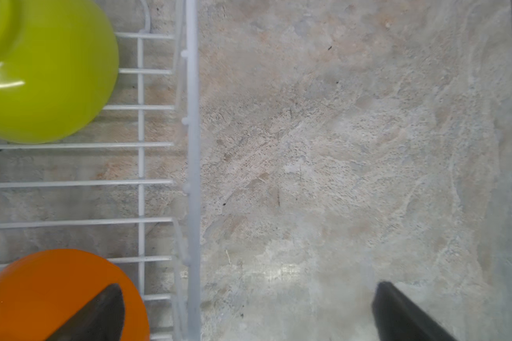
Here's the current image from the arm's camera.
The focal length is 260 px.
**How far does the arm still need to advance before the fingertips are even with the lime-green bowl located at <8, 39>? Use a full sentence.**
Along the tool axis, the lime-green bowl located at <8, 39> sits beyond the tool tip by 3.1 in.

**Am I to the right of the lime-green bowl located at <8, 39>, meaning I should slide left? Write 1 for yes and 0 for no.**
1

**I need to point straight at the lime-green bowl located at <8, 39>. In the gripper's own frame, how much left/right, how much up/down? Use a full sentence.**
To line the gripper up with the lime-green bowl located at <8, 39> in its own frame, it should move 4.6 in left and 3.0 in up.

